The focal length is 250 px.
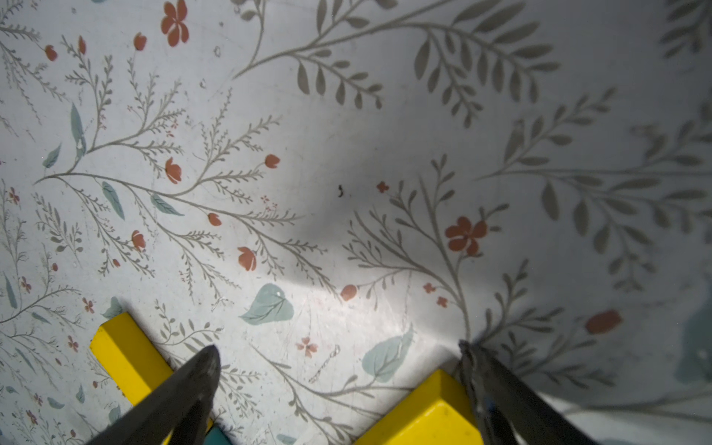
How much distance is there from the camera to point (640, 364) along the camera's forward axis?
77mm

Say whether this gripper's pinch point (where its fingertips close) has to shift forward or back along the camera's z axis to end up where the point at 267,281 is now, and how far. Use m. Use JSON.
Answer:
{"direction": "forward", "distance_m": 0.023}

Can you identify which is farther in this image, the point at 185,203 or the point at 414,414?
the point at 185,203

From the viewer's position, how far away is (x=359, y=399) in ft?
0.381

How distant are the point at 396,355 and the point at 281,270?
0.199ft

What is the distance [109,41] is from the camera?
0.118 metres

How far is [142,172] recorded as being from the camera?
130 mm

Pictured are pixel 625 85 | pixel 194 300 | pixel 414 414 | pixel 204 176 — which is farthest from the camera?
pixel 194 300

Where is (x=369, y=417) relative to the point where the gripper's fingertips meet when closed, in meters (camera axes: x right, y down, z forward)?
(0.010, 0.036, 0.021)

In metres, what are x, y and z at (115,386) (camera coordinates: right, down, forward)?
(-0.176, 0.119, 0.190)

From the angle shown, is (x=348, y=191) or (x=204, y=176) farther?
(x=204, y=176)

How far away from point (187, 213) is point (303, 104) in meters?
0.081

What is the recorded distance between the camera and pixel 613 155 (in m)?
0.069

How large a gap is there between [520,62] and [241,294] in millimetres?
139

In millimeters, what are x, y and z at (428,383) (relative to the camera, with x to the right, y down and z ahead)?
(33, 61, 100)

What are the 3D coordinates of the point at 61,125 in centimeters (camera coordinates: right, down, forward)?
(-16.5, -5.0, 14.4)

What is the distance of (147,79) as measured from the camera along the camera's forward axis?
0.116 m

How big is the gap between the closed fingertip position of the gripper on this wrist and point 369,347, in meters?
0.016

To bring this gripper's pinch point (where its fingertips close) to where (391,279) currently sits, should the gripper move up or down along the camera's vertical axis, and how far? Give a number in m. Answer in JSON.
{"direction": "up", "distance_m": 0.029}

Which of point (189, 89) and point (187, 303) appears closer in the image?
point (189, 89)

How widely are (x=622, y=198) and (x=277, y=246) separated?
118 mm

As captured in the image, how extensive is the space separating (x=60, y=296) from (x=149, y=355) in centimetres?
10.0

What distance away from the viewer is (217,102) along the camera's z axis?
10.6 centimetres

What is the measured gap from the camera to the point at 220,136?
10.9 cm

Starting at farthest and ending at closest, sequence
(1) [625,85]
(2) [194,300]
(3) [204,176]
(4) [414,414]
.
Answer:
(2) [194,300] > (3) [204,176] > (4) [414,414] > (1) [625,85]

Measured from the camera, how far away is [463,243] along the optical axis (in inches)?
3.40

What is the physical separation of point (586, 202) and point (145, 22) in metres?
0.180
